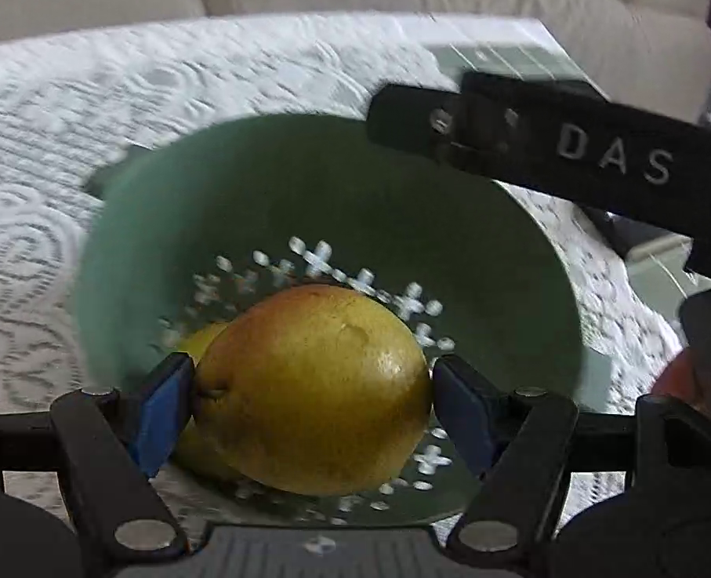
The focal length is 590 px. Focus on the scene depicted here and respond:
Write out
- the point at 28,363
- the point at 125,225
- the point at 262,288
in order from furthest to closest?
the point at 262,288, the point at 28,363, the point at 125,225

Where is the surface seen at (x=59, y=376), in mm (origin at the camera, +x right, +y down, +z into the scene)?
(-136, 44, 246)

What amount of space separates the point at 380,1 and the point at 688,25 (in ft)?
2.36

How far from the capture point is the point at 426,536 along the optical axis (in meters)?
0.07

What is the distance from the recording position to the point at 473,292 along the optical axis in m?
0.29

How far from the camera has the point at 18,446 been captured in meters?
0.09

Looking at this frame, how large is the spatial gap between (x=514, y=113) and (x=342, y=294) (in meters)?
0.06

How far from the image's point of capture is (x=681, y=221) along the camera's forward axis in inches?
3.63

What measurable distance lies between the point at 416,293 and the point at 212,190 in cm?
12.0

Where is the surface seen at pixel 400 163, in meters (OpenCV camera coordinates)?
(0.022, -0.061, 0.283)

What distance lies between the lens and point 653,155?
93 millimetres

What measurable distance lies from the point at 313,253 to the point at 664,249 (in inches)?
10.83

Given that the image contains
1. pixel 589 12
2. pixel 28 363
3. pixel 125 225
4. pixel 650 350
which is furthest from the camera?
pixel 589 12

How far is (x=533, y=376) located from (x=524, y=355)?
15mm

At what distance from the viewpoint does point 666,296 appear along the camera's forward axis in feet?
1.23

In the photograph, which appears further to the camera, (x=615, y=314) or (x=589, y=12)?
(x=589, y=12)

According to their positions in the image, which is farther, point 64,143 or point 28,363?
point 64,143

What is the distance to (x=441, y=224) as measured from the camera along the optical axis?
291 mm

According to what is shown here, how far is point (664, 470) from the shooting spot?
0.239ft

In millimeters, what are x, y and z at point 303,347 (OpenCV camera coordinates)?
(-11, 13, 128)

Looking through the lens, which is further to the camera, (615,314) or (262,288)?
(615,314)

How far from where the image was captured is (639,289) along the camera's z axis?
0.37 metres

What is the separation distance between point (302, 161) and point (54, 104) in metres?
0.21
